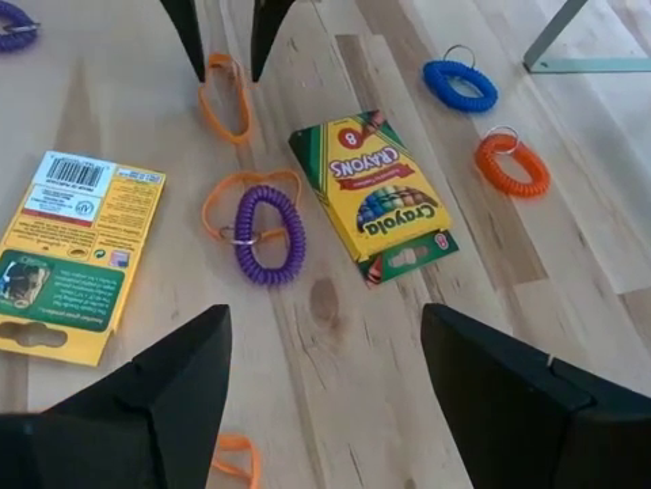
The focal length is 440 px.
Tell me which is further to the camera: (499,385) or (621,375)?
(621,375)

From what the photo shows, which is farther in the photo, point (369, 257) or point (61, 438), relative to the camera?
point (369, 257)

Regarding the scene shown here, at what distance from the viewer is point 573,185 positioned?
13.33 inches

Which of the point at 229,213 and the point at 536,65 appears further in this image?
the point at 536,65

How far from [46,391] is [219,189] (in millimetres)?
142

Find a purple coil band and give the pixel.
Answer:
(262, 234)

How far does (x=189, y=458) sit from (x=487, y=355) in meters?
0.054

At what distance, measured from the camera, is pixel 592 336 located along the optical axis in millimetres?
284

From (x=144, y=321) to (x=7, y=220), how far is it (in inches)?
3.86

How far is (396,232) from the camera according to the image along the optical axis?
0.273m

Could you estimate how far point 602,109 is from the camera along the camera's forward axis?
387 millimetres

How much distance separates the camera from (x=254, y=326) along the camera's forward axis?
23.8 centimetres

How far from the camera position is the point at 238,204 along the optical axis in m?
0.268

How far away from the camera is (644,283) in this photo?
0.312 meters

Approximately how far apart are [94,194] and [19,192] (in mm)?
46

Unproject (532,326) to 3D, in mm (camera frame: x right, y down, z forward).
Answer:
(126, 50, 277)

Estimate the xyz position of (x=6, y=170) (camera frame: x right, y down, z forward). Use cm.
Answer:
(-18.8, -4.3, 24.3)

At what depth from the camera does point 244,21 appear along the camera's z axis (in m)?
0.341
